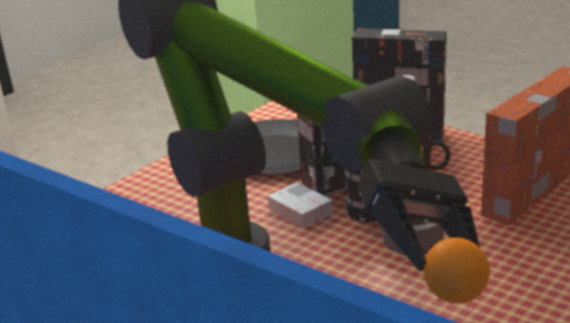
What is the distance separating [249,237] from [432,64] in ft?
1.799

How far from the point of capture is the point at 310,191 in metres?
1.480

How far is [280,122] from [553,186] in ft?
1.982

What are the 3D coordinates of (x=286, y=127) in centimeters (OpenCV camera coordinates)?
(0.3, -7.2, 177.8)

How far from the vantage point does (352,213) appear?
1.427 meters

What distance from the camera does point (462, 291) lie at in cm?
83.7

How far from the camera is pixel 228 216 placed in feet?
4.205

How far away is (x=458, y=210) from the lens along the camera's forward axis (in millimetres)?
972

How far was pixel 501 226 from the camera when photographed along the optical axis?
138.2 cm

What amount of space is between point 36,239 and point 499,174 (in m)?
0.803

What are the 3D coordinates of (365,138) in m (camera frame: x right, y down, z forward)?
(0.102, -0.029, 1.054)

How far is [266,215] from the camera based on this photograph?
1473mm

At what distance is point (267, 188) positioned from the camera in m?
1.564

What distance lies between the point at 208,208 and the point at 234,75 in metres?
0.218

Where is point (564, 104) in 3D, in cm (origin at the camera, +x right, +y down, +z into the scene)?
(48.4, -10.0, 141.3)

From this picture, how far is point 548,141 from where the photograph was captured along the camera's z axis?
4.612 ft
